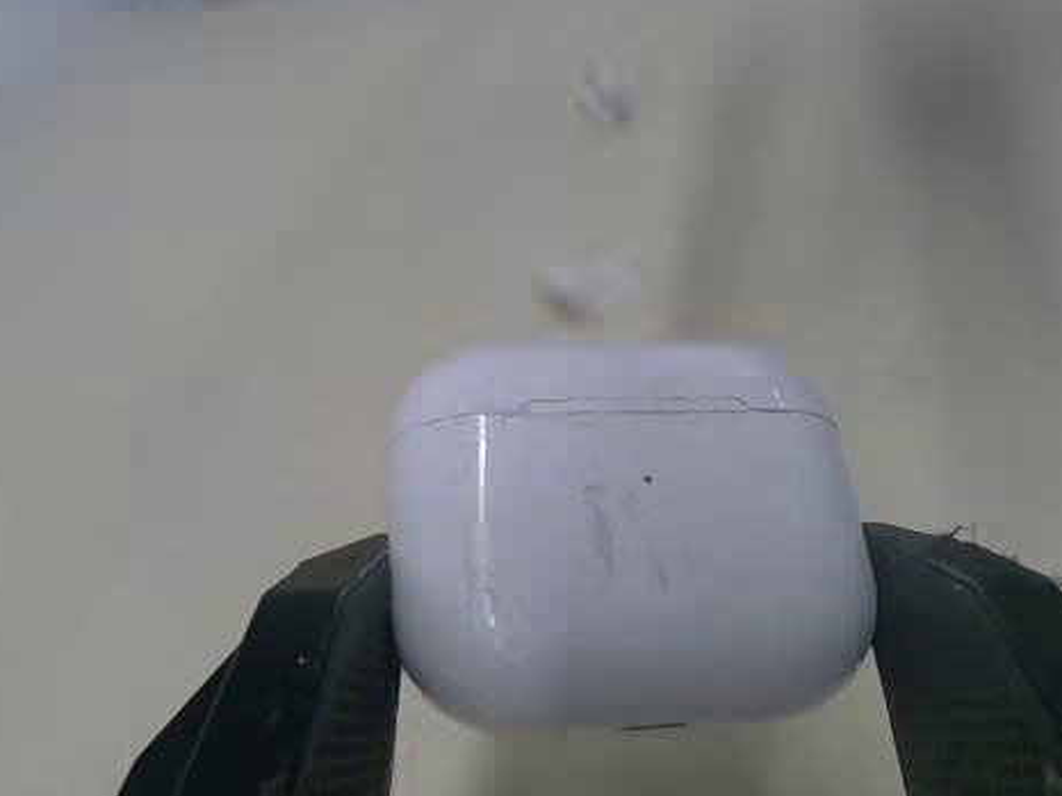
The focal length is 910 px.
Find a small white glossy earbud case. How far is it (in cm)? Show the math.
Position in the image: (630, 548)
Edges: (390, 533), (860, 533)
Span in the image = 860 − 390 = 470 px
Actual span ≈ 4.8 cm
Depth = focal length × actual span ÷ span in the image = 910 × 4.8 ÷ 470 = 9.3 cm
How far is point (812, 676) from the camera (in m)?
0.085
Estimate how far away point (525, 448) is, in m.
0.089
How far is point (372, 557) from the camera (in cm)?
9.0
